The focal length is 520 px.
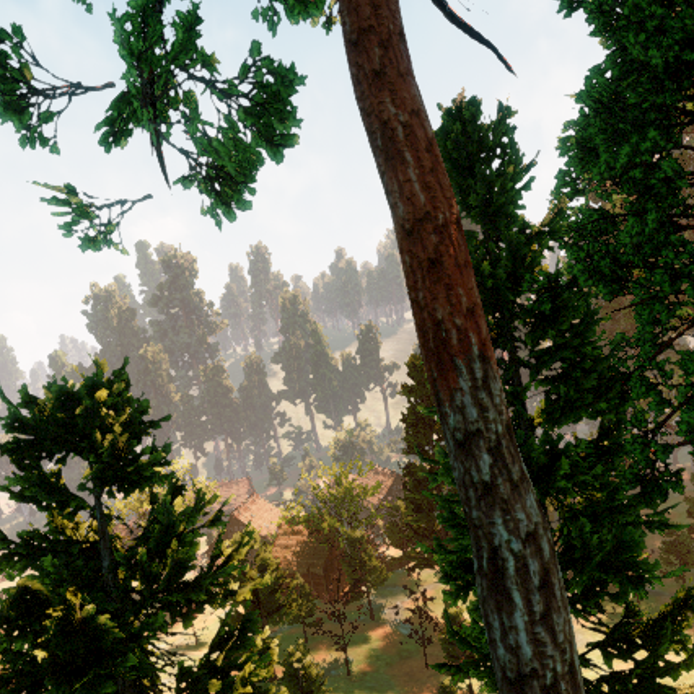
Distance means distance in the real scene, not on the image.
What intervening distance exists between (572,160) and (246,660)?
16773 millimetres

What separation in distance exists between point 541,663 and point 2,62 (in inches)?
679

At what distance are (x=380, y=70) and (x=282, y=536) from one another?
5643 cm

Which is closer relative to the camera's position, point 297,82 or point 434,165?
point 434,165

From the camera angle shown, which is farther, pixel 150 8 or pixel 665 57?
pixel 665 57

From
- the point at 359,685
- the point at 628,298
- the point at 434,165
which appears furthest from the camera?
the point at 628,298

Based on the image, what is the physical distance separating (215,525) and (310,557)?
145 feet

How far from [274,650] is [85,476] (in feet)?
31.5

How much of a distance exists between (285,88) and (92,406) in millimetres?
9568

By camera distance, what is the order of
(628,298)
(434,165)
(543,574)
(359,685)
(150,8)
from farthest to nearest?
(628,298), (359,685), (150,8), (434,165), (543,574)

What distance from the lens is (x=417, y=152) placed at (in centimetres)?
897

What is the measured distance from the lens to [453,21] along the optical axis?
55.4 feet

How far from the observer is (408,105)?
9.25m

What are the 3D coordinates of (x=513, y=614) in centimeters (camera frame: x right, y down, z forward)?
(246, 396, 708)

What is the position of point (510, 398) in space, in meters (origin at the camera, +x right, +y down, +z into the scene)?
(4.15, 1.35, 12.78)

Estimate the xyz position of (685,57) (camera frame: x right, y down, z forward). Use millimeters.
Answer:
(7796, -6528, 12330)

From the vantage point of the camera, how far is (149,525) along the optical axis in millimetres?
15658

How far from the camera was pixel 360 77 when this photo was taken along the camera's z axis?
9723 mm

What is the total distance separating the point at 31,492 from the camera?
44.5 feet

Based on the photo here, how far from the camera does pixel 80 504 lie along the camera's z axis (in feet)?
47.9

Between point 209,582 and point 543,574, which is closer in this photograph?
point 543,574

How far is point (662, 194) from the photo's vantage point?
12.8 meters

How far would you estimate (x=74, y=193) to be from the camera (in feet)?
51.2
